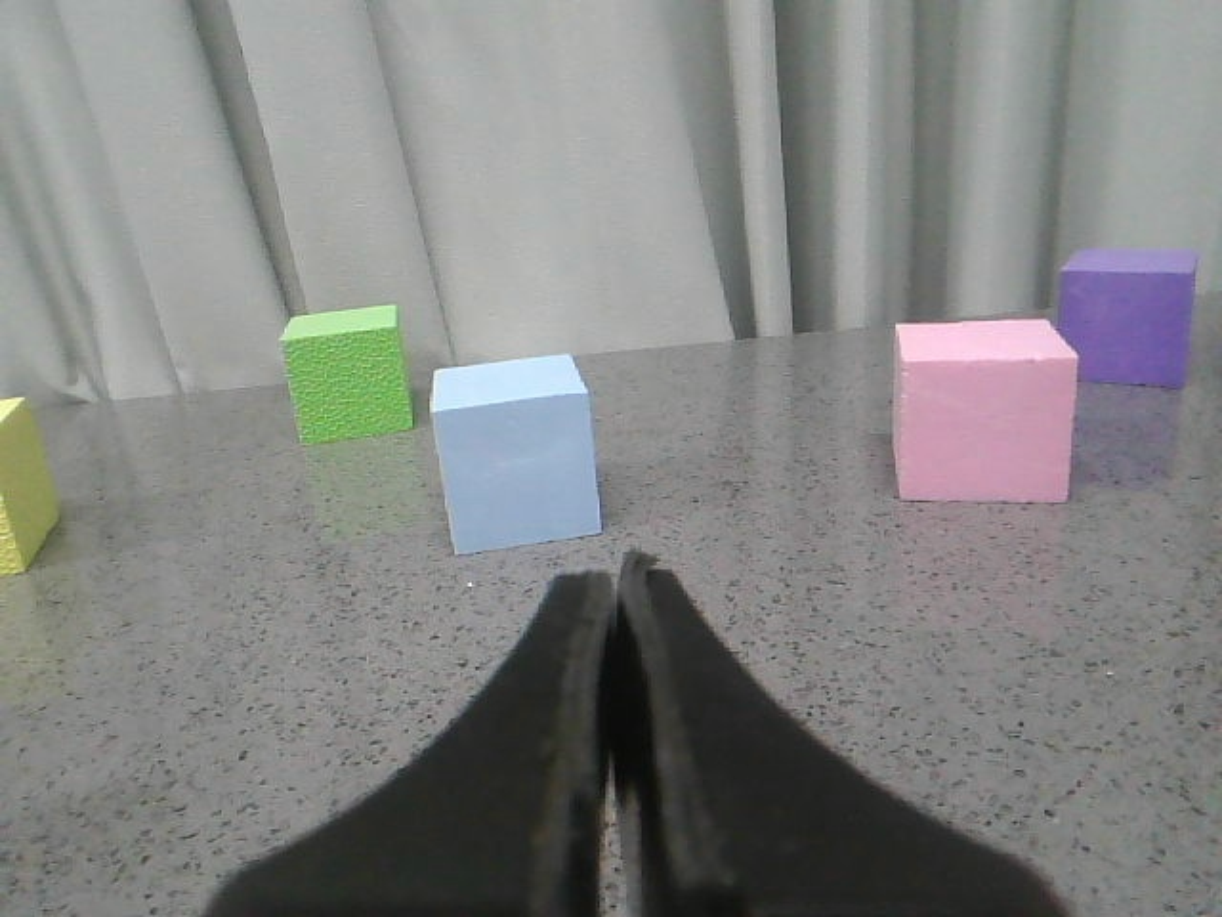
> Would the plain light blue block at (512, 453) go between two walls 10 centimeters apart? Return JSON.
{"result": true}
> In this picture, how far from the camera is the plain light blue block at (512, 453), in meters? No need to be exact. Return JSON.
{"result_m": 0.36}
